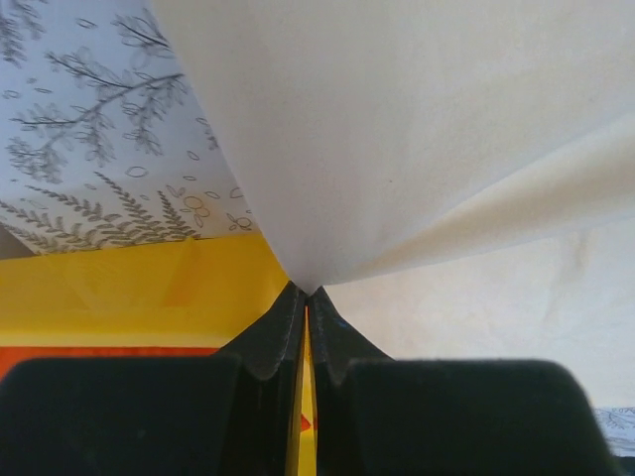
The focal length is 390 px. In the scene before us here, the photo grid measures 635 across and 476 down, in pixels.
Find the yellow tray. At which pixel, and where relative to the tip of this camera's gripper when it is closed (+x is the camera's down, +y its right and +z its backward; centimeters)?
[150, 288], offset (0.3, -6.9, -2.3)

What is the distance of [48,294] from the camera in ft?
0.62

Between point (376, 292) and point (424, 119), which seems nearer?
point (424, 119)

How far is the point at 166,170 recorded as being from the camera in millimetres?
163

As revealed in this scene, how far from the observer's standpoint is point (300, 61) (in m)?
0.12

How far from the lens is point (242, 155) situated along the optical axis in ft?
0.50

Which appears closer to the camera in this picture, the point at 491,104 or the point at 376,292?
the point at 491,104

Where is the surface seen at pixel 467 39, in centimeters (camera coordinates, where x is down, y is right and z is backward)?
(-5.8, 4.5, -11.0)

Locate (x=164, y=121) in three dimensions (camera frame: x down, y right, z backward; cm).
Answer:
(-4.5, -5.4, -14.5)

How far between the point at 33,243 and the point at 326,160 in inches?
7.29

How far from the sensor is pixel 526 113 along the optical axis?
122 mm

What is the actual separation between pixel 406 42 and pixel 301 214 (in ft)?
0.26

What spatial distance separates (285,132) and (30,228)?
0.16m

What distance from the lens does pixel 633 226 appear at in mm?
149

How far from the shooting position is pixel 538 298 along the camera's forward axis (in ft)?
0.63

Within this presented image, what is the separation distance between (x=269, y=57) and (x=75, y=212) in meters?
0.14

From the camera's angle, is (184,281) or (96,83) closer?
(96,83)

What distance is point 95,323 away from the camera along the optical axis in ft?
0.53
